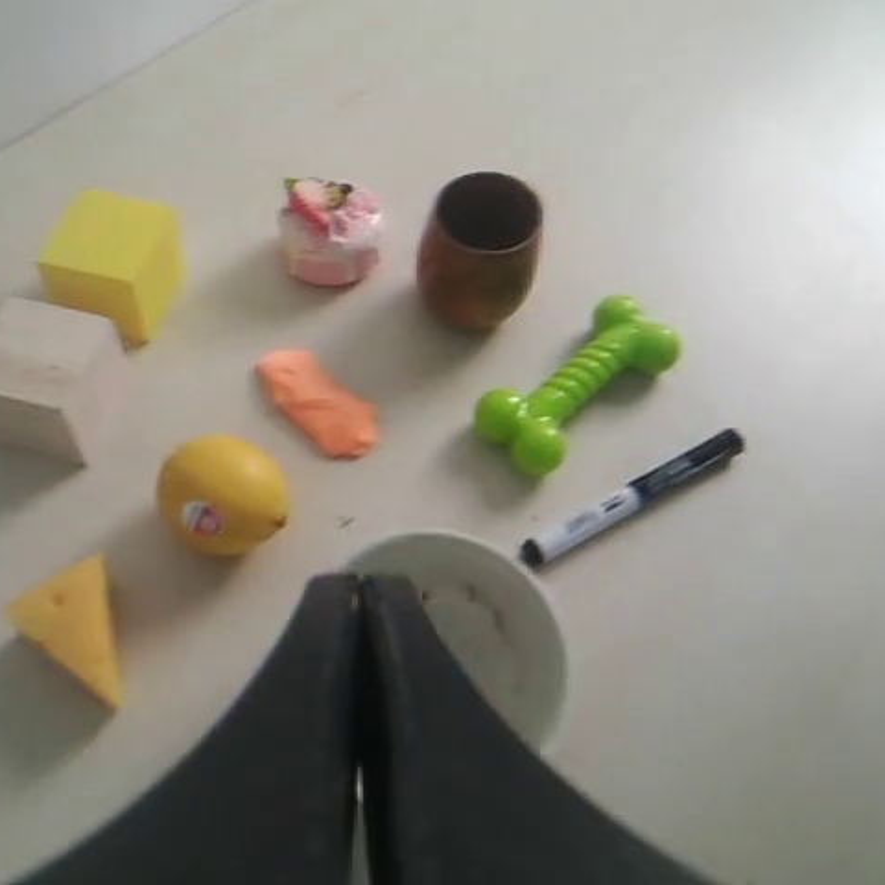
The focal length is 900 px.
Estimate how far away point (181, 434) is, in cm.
53.0
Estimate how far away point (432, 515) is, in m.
0.50
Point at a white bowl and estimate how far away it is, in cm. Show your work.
Location: (502, 618)
Endpoints: (401, 535), (565, 694)
Span in the image = sqrt((565 - 401)**2 + (694 - 535)**2) = 228 px
Real span ~ 10.3 cm
Distance = focal length * real span / span in the image = 900 * 10.3 / 228 = 40.7 cm
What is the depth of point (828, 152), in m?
0.66
